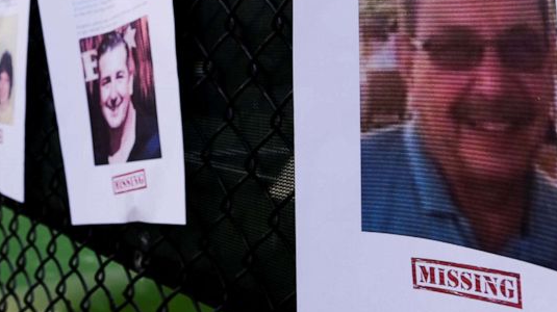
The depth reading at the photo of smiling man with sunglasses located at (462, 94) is 76.5 cm.
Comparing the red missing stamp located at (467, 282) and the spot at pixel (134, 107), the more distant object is the spot at pixel (134, 107).
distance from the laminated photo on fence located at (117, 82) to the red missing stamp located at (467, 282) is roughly 45.4 cm
